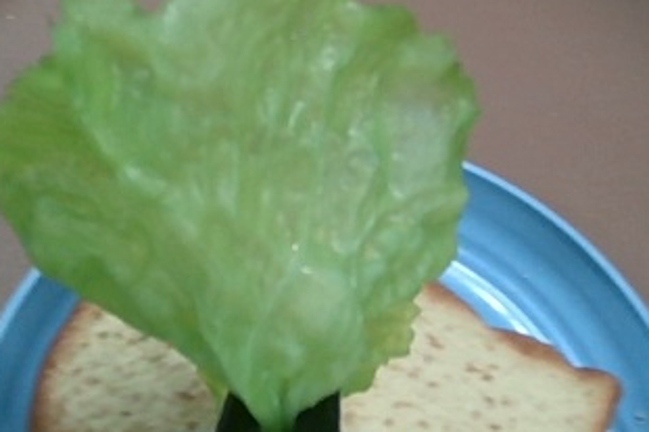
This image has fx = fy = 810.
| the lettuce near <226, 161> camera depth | 13.3 cm |
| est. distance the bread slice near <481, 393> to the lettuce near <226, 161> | 12.6 cm |
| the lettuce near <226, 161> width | 7.7 cm |
